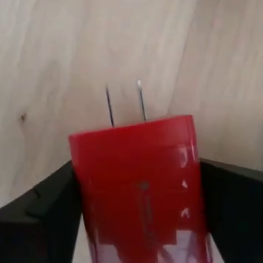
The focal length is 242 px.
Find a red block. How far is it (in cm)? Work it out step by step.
Position in the image: (141, 182)
Edge pixels: (83, 205), (201, 187)
Size in pixels = sqrt((201 - 83)**2 + (205 - 187)**2) = 119 px
Real size ~ 4.3 cm
Depth = focal length * real size / size in pixels = 242 * 4.3 / 119 = 8.7 cm
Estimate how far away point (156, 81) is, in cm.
11.2
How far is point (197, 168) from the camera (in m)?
0.086
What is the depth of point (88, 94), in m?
0.113
